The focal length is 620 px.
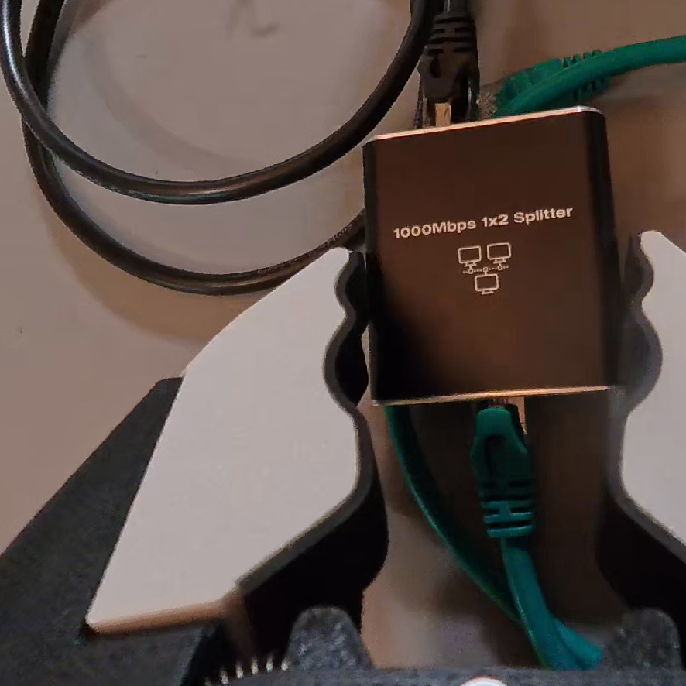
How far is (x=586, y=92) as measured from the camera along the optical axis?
15.3cm

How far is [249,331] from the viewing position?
10.7cm

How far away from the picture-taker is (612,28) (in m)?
0.162

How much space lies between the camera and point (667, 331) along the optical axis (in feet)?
0.293

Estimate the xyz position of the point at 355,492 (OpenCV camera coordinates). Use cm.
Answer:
(0.3, 1.7, 7.7)

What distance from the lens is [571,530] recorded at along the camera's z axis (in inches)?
5.51

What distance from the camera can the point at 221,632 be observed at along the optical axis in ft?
0.225

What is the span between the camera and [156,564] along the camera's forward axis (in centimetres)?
7.5

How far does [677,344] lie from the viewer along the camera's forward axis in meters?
0.087

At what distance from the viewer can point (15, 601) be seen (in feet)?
0.245

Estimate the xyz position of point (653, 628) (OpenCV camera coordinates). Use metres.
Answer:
(0.030, 0.027, 0.056)

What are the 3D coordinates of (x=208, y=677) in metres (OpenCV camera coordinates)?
(-0.011, 0.032, 0.068)
